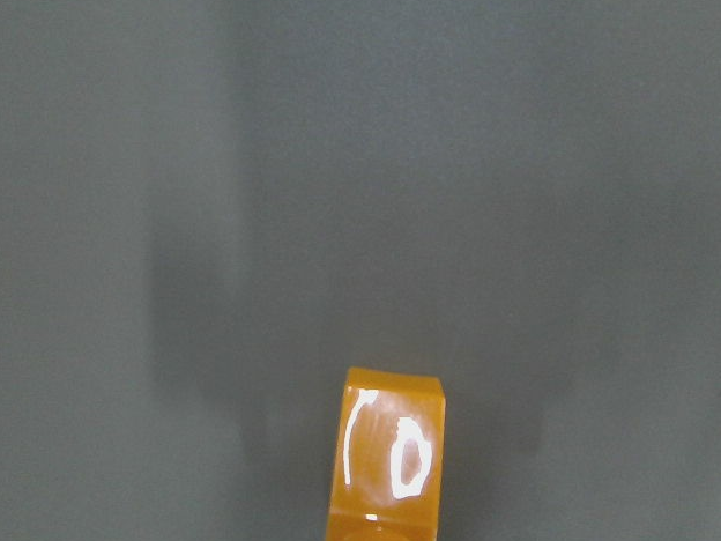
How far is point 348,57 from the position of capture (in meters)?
0.171

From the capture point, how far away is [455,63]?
0.558ft

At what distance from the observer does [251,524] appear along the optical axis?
190 mm

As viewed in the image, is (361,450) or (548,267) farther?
(548,267)

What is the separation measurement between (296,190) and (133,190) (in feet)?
0.179

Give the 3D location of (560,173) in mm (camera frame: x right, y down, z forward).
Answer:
(65, -31, 173)

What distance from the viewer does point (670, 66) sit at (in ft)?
0.550

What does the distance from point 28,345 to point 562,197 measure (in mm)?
188

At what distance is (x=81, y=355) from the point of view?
185 mm

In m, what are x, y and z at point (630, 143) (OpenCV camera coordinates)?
(0.087, -0.041, 0.171)

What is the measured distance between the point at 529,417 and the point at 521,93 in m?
0.108

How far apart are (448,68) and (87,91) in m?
0.118

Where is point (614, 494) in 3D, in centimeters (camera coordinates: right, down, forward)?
(8.7, 7.7, 18.3)

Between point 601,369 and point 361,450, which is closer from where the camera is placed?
point 361,450

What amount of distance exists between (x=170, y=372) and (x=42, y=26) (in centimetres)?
12.2

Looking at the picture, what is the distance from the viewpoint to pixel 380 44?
17.1 centimetres

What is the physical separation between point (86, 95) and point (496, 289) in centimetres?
15.0

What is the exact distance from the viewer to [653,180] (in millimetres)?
172

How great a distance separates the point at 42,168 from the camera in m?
0.179

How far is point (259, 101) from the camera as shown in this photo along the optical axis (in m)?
0.174

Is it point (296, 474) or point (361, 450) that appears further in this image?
point (296, 474)
